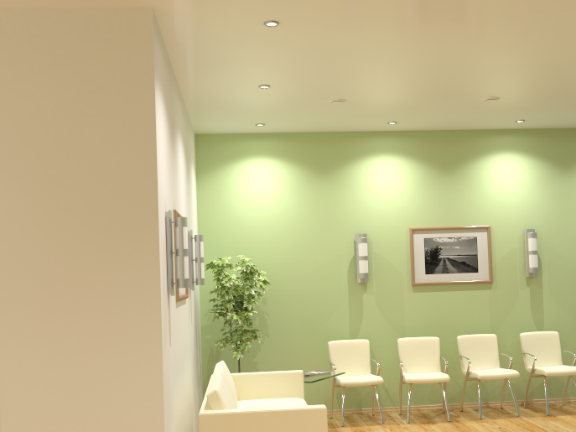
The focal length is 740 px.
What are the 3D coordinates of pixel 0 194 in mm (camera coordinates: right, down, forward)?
(-1745, -130, 4592)

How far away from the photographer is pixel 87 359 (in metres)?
4.54

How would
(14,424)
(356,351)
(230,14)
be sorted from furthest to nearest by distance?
(356,351)
(230,14)
(14,424)

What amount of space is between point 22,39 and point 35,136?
1.98ft

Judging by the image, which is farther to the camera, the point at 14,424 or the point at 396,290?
the point at 396,290

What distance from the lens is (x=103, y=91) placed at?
4.69 meters

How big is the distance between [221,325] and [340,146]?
2541 millimetres

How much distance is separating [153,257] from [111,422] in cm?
104

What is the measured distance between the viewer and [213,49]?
18.5ft

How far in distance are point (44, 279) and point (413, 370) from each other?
5077mm

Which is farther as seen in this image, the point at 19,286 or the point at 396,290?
the point at 396,290

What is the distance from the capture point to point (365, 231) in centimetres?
885

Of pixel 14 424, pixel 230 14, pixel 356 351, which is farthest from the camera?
pixel 356 351

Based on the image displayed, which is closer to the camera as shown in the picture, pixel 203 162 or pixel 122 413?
pixel 122 413

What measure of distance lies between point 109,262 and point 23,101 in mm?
1117

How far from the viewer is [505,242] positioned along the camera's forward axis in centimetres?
895

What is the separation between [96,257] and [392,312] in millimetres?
4928

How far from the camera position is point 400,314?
880 centimetres

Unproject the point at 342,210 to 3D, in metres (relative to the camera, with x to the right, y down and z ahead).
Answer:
(0.65, -0.07, 8.86)

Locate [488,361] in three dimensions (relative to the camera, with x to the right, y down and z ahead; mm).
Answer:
(2354, 1702, 8584)

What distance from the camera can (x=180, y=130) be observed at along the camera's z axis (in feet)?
21.9

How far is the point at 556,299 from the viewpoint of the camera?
893cm

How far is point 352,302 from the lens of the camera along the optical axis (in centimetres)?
877
